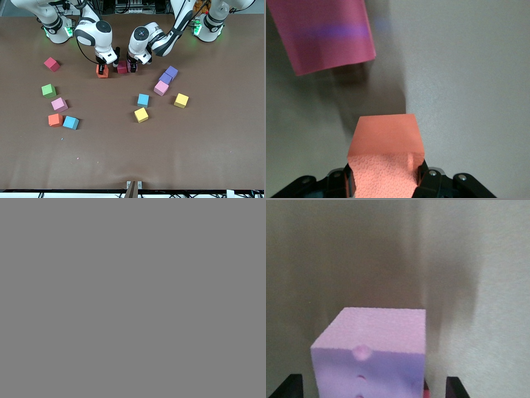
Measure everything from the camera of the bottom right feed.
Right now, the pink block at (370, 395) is 3.7 centimetres from the gripper tips.
